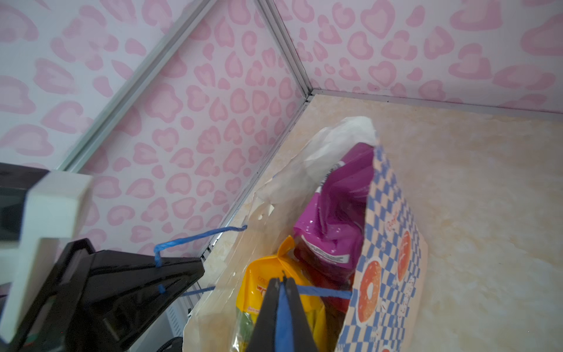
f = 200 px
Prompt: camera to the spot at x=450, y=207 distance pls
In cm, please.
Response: Approximately 36.5 cm

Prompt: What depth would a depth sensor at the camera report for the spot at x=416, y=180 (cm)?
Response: Approximately 41.6 cm

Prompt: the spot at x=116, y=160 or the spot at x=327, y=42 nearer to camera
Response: The spot at x=116, y=160

